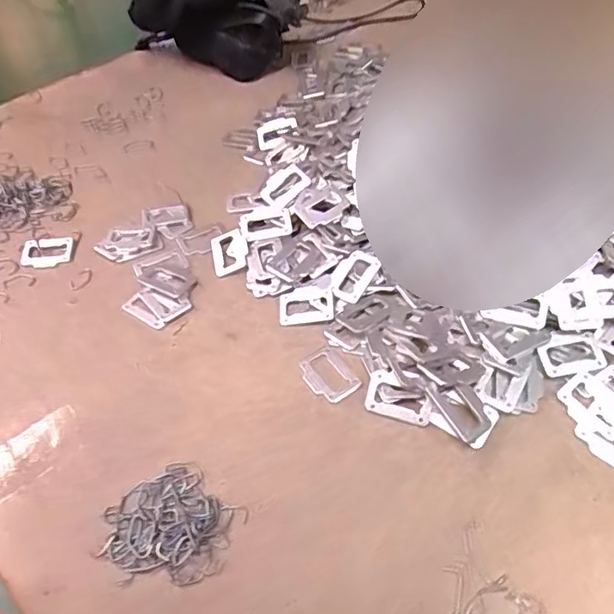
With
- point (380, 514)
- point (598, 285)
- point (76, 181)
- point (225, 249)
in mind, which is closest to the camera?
point (380, 514)

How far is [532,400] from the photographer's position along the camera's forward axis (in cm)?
41.8

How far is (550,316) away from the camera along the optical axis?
438mm

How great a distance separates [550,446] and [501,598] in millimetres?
119

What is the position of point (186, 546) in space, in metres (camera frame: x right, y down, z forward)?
(-0.081, 0.162, 0.353)

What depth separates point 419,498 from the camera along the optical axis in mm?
375

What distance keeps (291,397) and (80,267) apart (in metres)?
0.27

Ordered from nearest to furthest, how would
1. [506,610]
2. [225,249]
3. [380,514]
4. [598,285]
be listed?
[506,610] → [380,514] → [598,285] → [225,249]

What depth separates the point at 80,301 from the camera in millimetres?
509

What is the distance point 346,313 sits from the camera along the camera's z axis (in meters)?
0.48

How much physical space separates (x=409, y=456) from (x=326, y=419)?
0.232 ft

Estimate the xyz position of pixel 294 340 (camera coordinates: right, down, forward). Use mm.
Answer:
(-11, 30, 469)

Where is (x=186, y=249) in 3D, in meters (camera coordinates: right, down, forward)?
(-0.126, -0.060, 0.548)

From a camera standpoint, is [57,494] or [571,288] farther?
[571,288]

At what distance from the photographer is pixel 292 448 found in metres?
0.41

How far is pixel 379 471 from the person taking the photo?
0.39m

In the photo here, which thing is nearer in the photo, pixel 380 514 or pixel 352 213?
pixel 380 514

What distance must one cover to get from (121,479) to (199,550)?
0.274 ft

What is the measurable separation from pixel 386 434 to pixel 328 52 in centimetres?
68.8

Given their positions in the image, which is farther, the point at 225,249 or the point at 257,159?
the point at 257,159

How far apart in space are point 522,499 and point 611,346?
157mm

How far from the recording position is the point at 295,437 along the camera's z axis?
41.3 cm

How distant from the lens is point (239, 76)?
833 mm
